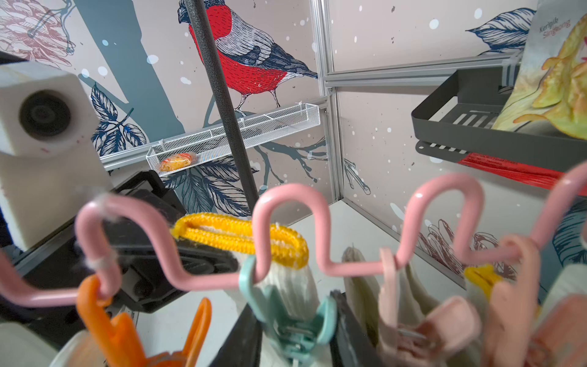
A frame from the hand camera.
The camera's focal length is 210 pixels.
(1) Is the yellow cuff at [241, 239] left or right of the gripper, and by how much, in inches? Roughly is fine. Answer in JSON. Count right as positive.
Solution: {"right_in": -1}
